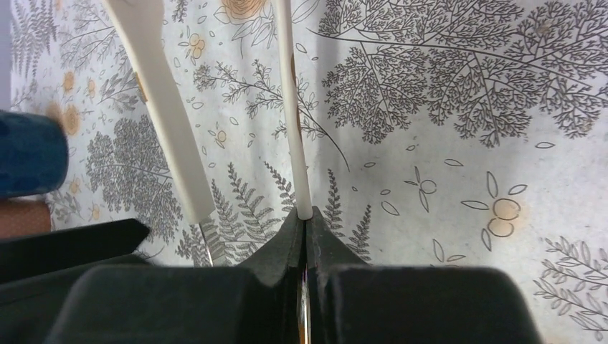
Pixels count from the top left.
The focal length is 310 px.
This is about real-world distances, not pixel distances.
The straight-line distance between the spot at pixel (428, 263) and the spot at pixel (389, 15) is 12 centimetres.
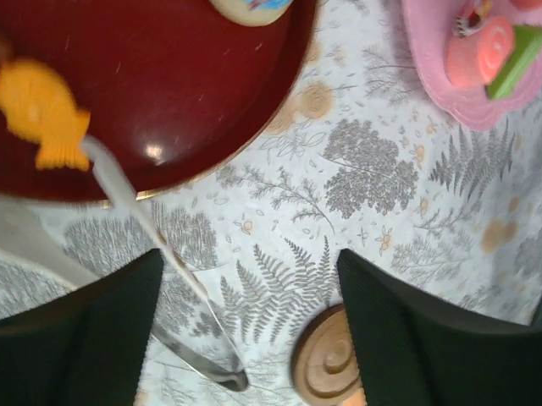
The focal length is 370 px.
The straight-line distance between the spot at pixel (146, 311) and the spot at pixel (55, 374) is 6 centimetres.
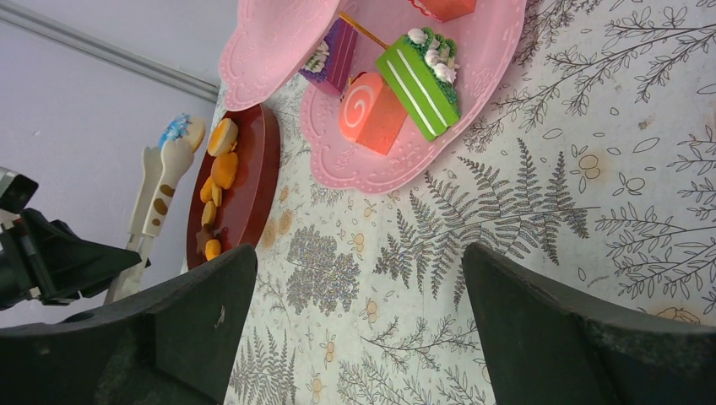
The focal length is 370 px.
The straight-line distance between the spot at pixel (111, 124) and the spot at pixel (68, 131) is 7 centimetres.
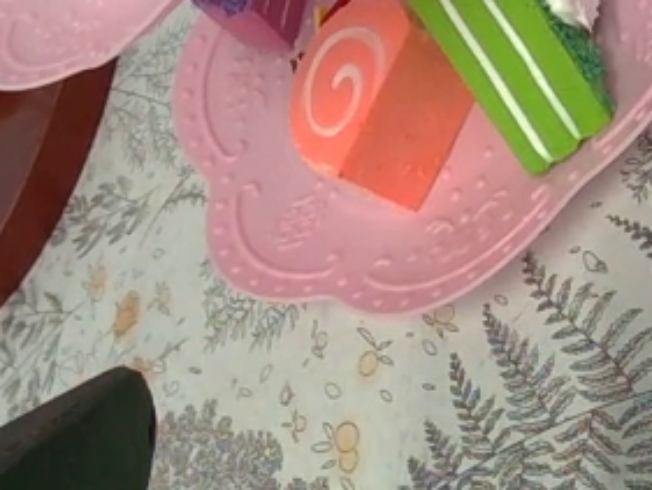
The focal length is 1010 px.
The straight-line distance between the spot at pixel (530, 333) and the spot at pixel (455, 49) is 8 centimetres.
